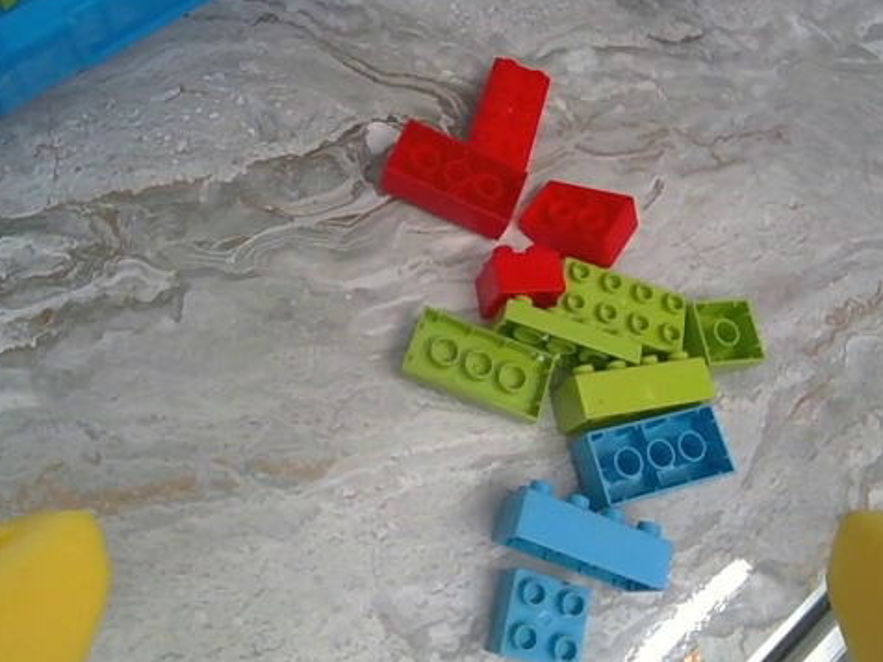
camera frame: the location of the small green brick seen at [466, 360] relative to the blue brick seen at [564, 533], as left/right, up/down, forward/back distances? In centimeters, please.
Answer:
left by 3.7, up by 6.2, forward by 3.9
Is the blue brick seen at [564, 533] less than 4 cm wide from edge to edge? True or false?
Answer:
True.
